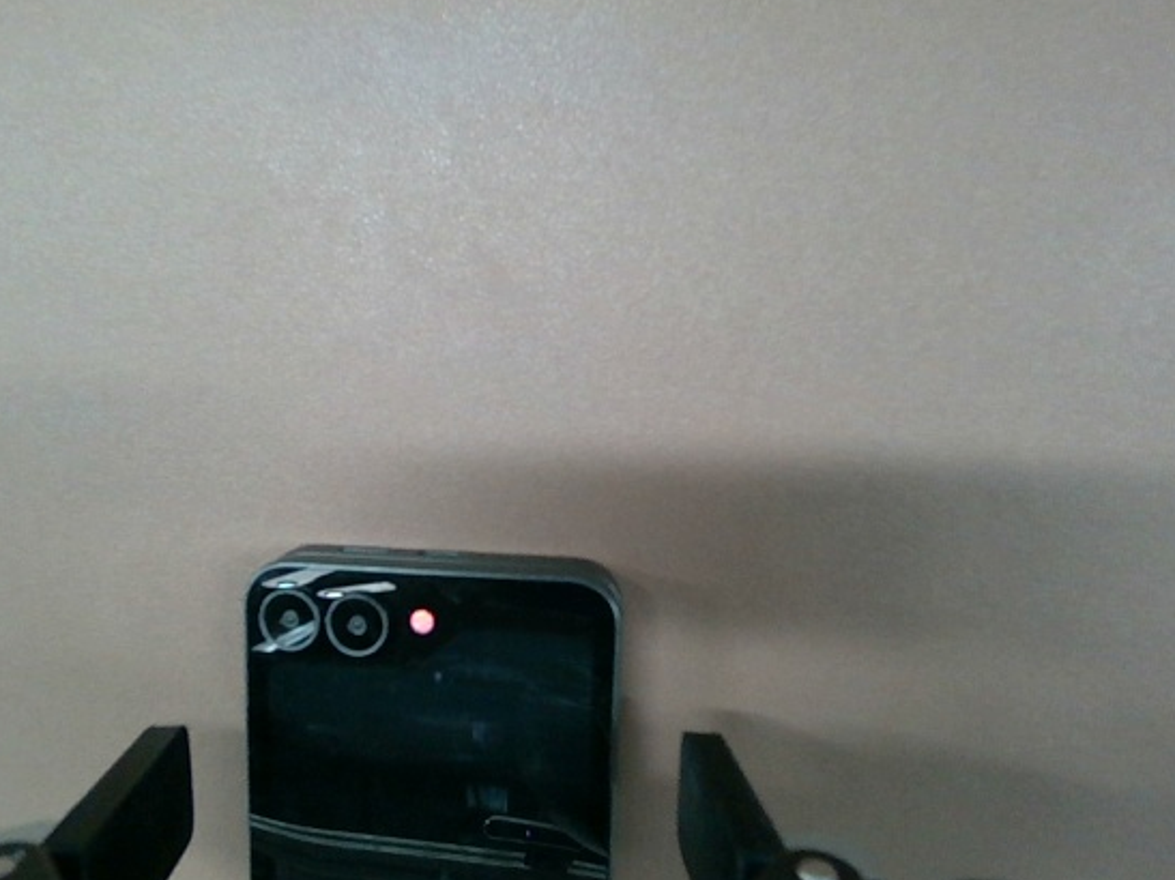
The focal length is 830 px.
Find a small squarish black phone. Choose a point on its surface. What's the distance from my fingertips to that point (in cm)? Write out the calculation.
Where the fingertips would meet: pixel (442, 752), depth ≈ 16.4 cm
Small squarish black phone: pixel (434, 769), depth ≈ 15.5 cm
Forward = object depth - fingertip depth = 15.5 - 16.4 = -0.9 cm
Right of the fingertips ≈ -0.1 cm
Down from the fingertips ≈ 0.0 cm
Total distance = √(forward² + right² + down²) = √((-0.9)² + (-0.1)² + 0.0²) = 0.9 cm
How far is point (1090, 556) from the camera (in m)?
0.15
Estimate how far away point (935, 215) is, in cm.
14.5
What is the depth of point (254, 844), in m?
0.16
